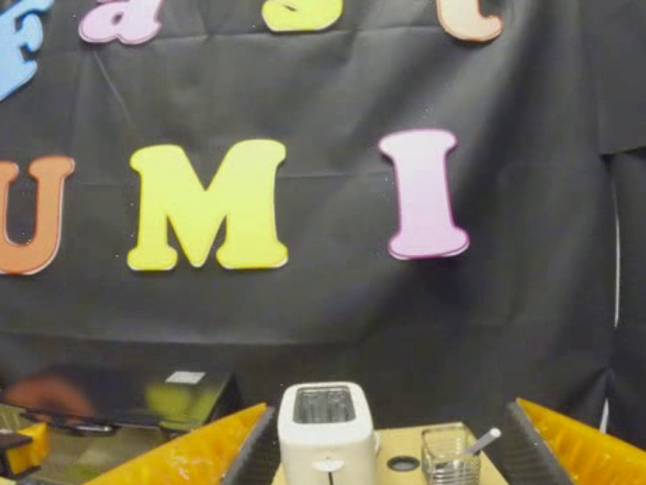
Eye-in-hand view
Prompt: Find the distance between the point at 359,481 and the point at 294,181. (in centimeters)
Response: About 66.1 centimeters

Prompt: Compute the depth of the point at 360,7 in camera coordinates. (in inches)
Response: About 37.0 inches

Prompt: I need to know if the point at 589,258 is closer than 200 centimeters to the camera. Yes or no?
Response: Yes

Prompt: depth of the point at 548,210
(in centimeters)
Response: About 89.4 centimeters

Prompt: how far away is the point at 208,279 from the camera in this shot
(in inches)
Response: About 36.3 inches

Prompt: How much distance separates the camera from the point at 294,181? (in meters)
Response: About 0.932 meters

